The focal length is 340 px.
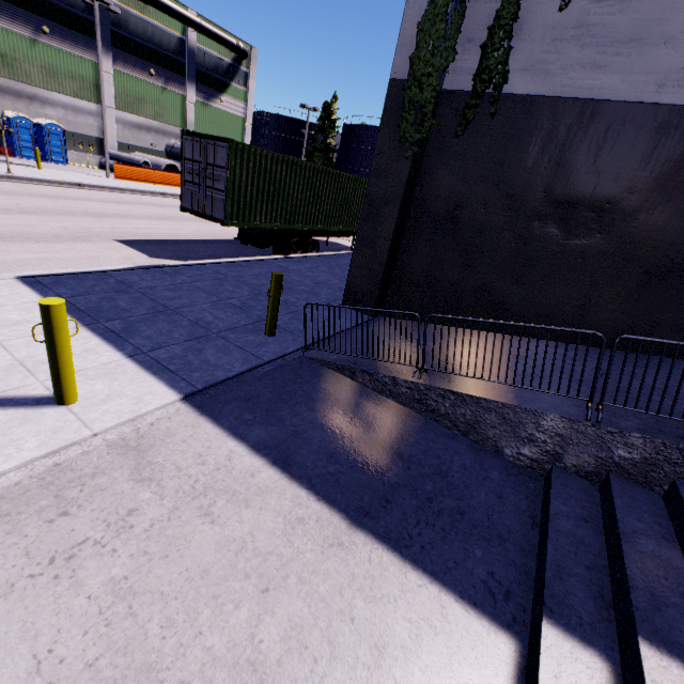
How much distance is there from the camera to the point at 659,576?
9.18 feet

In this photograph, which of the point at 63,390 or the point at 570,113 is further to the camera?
the point at 570,113

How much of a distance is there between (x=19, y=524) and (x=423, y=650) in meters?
3.15

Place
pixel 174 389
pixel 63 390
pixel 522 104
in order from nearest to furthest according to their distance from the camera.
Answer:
pixel 63 390
pixel 174 389
pixel 522 104

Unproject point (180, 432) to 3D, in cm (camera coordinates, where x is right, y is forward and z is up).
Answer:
(-181, 381, -101)

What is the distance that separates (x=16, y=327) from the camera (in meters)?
4.96

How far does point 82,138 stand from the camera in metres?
29.6

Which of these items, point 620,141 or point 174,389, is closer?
point 174,389

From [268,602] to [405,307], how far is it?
7.00m

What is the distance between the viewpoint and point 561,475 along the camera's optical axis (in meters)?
4.11

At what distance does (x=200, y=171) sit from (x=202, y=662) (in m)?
11.7

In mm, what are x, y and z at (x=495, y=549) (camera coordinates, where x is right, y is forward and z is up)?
(1465, 3268, -1986)

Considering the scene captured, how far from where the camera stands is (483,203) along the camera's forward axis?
7070mm

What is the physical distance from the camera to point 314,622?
2.43m

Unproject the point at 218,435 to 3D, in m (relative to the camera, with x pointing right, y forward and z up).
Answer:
(-1.40, 3.89, -1.06)

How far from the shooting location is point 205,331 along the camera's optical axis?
6.04 meters

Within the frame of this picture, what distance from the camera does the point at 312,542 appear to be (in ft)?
9.73

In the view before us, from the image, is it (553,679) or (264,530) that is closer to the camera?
(553,679)

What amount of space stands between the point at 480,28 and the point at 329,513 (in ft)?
28.1

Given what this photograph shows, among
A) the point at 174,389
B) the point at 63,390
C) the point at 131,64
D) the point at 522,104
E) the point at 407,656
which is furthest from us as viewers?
the point at 131,64

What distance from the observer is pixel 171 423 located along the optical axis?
12.8ft

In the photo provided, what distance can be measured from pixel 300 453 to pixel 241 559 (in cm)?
130

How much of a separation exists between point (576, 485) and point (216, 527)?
3.96 m
